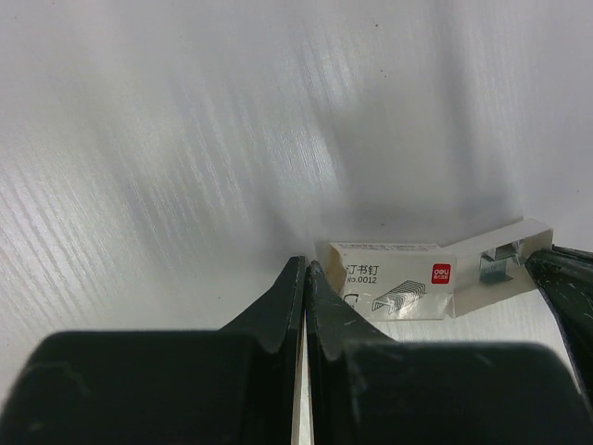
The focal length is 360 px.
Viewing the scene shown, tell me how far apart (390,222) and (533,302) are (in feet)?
0.33

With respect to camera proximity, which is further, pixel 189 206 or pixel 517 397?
pixel 189 206

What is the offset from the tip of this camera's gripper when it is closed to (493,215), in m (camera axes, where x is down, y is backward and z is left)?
(-0.023, -0.019, -0.089)

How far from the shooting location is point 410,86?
141mm

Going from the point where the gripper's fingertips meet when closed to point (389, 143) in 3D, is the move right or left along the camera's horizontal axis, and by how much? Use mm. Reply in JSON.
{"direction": "right", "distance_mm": 35}

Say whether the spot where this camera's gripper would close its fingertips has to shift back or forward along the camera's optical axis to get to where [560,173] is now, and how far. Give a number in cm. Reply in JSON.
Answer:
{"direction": "forward", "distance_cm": 2.1}

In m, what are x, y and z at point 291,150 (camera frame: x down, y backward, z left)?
(-0.027, -0.136, 0.004)

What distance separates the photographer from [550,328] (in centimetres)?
19.9

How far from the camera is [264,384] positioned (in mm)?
45

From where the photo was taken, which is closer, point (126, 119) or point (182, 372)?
point (182, 372)

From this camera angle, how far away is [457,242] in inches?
6.58

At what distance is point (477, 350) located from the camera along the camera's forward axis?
3.3 cm

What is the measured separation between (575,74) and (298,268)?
0.487ft

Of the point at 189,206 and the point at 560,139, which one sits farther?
the point at 560,139

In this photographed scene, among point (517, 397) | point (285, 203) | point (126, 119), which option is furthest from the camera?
point (285, 203)

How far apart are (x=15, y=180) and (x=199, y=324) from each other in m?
0.08

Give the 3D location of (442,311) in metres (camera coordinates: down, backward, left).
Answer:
(0.037, -0.151, -0.059)

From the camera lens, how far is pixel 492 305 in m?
0.18

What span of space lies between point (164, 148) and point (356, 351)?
0.11m

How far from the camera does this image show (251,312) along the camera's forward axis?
0.09 m

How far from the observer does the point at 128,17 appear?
112 mm

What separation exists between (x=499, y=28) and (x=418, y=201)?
75 mm

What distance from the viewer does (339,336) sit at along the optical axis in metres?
0.07

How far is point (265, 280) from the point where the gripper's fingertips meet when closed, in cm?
1.6

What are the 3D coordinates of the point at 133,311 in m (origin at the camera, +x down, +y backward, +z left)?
(0.034, -0.140, 0.065)

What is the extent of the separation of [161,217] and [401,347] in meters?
0.12

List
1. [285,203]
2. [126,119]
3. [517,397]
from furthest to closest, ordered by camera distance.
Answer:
[285,203] → [126,119] → [517,397]
